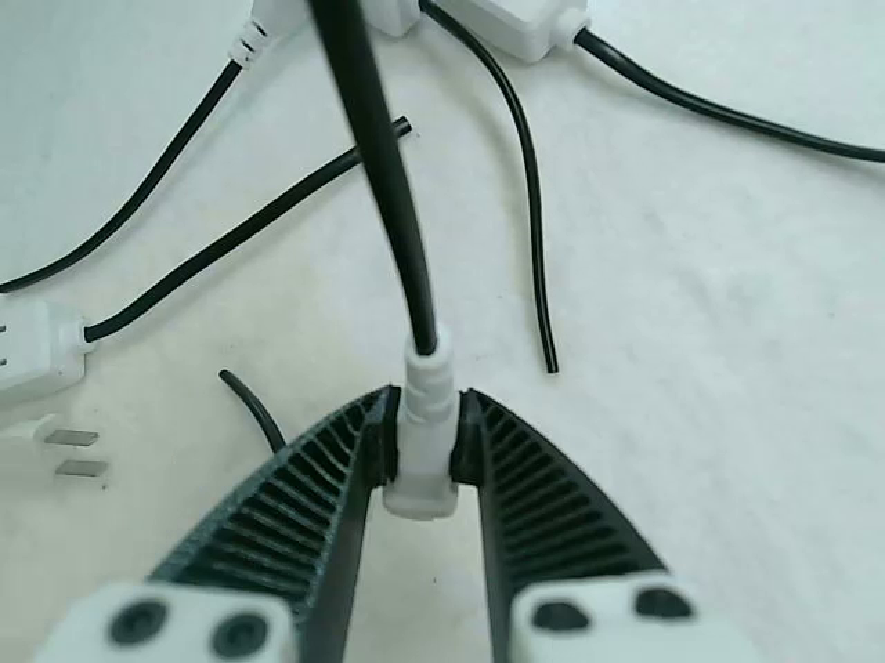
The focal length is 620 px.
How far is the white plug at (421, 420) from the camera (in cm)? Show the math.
Real size ≈ 1.2 cm
Opposite edges: (396, 420), (456, 422)
Size in pixels = √((456 - 396)² + (422 - 420)²) = 60 px
Depth = focal length × real size / size in pixels = 620 × 1.2 / 60 = 12.4 cm
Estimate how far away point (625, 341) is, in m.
0.177
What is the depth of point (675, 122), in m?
0.188
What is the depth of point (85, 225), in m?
0.237
